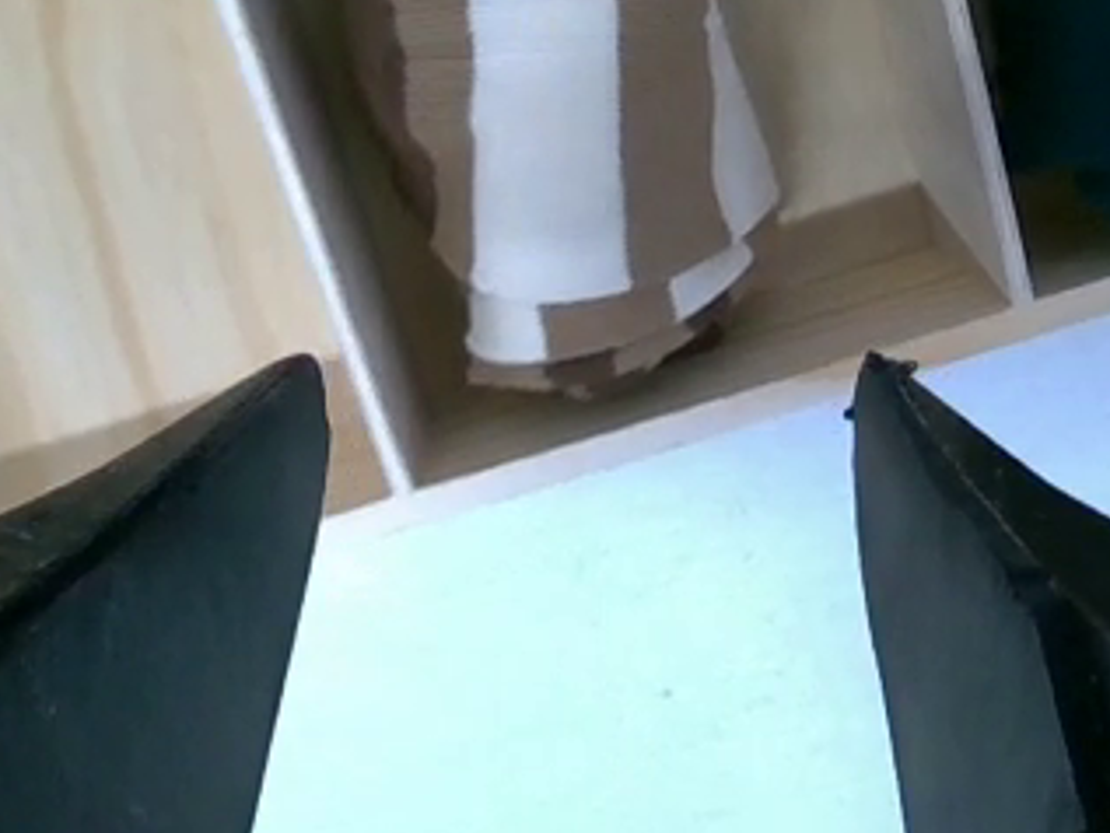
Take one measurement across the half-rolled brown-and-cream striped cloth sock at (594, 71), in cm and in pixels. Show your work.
True size: about 5.9 cm
Endpoints: (376, 121), (727, 41)
Size in pixels = sqrt((727 - 376)^2 + (121 - 41)^2) = 360 px
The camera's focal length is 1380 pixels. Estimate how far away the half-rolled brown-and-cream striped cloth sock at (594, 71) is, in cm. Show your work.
Distance = focal length * true size / size in pixels = 1380 * 5.9 / 360 = 22.6 cm
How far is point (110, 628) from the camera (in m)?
0.089
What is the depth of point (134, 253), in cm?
26.2
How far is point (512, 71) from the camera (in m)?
0.209
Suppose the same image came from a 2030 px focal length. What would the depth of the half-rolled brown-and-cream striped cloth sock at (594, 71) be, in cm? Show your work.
Distance = focal length * true size / size in pixels = 2030 * 5.9 / 360 = 33.3 cm
